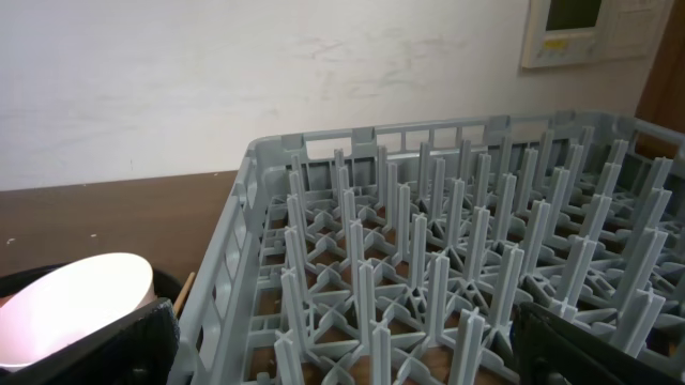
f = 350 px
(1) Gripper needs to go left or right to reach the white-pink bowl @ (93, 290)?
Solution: left
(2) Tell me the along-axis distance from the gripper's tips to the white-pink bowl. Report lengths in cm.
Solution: 19.1
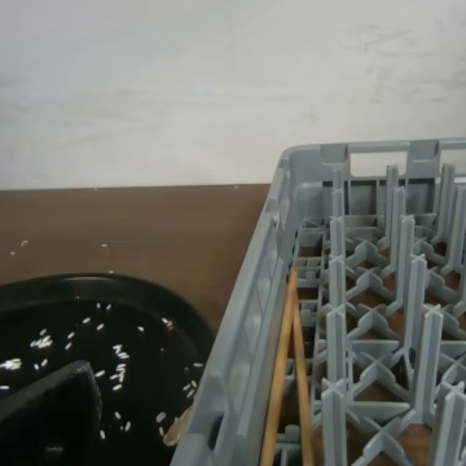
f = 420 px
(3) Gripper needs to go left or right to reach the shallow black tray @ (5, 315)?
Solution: left
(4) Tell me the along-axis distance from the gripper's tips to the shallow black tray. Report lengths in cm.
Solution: 25.6
